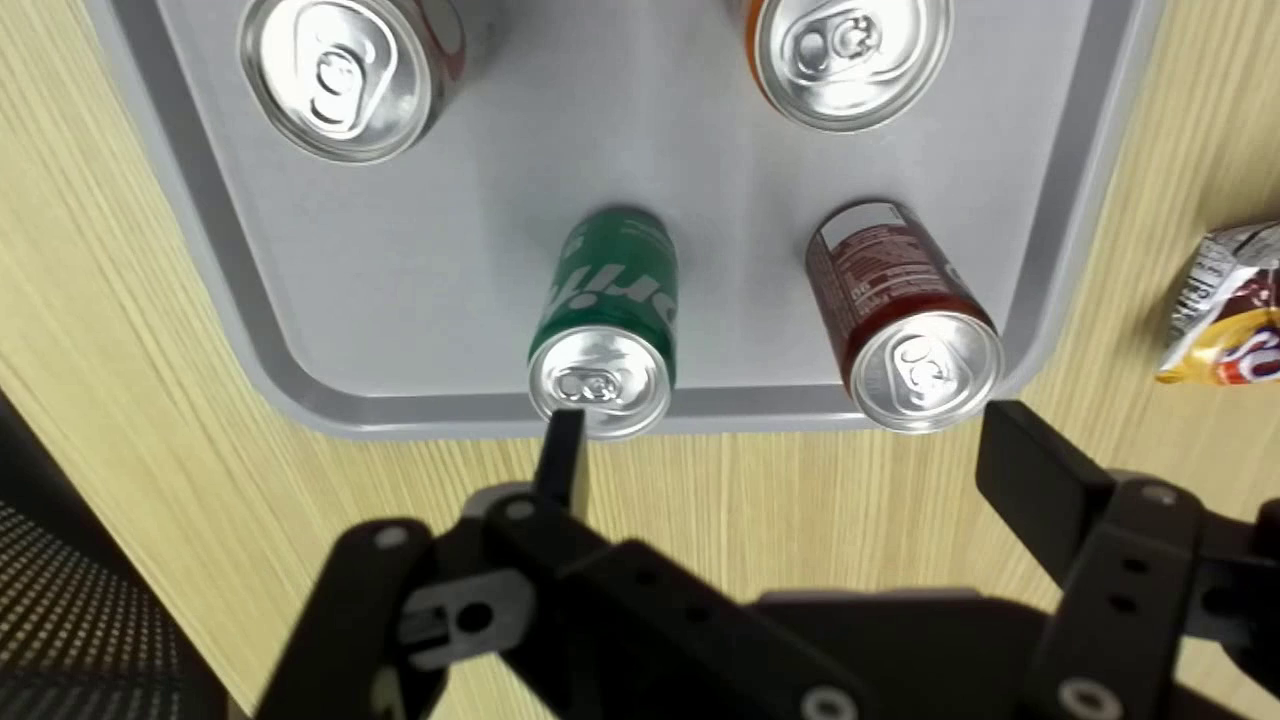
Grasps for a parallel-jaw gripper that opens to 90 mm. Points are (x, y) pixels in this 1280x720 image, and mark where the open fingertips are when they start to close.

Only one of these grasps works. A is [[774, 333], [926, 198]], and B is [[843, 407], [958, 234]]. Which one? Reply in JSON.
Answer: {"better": "B", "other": "slips"}

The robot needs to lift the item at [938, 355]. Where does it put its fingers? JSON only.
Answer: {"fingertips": [[812, 372], [1002, 285]]}

